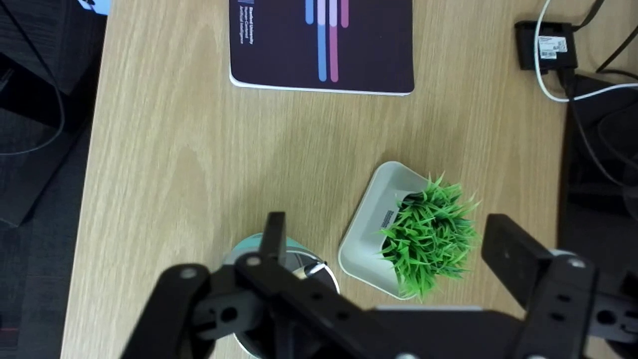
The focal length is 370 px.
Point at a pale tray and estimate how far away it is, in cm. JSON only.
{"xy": [358, 252], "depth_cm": 41.0}
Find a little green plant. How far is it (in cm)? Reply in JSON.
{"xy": [433, 240], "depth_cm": 34.2}
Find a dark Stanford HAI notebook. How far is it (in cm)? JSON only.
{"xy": [324, 55], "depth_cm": 38.8}
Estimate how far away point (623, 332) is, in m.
0.11
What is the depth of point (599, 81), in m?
0.50
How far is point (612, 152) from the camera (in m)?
0.50
